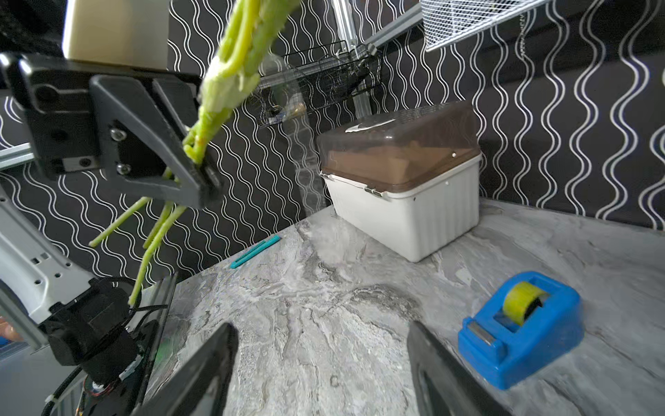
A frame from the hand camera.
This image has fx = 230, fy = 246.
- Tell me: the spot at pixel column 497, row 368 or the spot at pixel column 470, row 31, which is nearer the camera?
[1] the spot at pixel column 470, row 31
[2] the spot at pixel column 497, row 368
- [2]
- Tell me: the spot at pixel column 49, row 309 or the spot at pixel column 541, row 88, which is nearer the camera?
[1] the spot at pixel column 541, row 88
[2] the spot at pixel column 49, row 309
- [2]
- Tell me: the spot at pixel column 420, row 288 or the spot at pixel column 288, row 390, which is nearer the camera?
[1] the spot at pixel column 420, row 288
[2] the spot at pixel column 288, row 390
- [2]
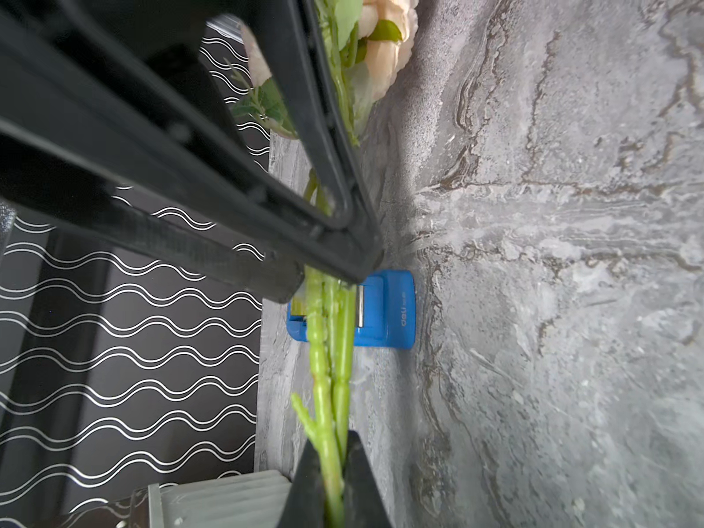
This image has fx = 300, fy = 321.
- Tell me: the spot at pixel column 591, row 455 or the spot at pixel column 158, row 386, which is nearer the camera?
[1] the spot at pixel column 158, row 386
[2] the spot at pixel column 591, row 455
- [2]
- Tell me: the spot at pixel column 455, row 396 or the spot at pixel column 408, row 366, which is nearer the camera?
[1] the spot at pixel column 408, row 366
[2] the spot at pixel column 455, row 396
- [2]
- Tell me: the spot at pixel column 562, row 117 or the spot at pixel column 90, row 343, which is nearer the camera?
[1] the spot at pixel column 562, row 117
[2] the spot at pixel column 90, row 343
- [1]
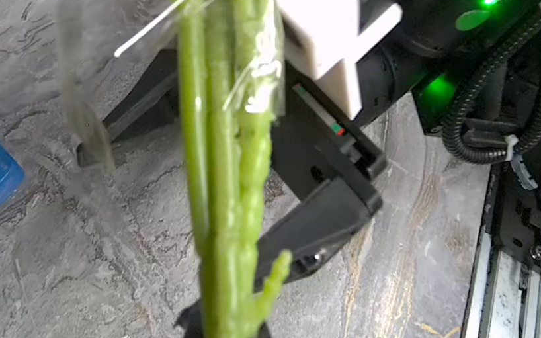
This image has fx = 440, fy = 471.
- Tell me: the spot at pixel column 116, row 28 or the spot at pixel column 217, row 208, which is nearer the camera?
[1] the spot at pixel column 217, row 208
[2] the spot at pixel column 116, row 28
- [1]
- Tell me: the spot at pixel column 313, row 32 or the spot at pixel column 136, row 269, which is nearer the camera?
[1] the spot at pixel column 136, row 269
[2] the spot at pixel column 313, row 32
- [2]
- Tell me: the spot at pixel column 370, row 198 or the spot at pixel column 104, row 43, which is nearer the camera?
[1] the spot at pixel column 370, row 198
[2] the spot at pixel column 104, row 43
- [1]
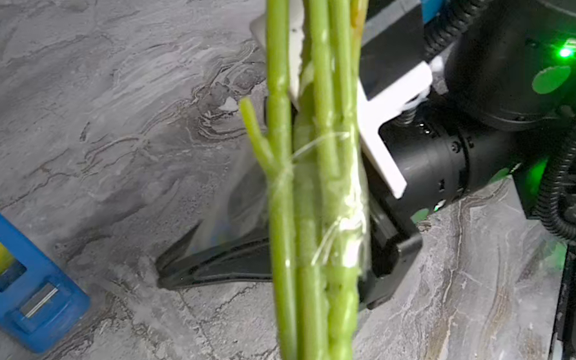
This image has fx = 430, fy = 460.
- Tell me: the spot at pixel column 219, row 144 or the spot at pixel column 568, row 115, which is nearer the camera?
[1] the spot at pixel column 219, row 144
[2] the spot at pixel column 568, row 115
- [2]
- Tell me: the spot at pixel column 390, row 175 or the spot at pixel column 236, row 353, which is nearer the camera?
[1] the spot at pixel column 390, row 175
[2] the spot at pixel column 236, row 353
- [1]
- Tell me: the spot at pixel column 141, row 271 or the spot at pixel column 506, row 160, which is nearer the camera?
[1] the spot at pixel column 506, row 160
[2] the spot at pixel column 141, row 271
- [1]
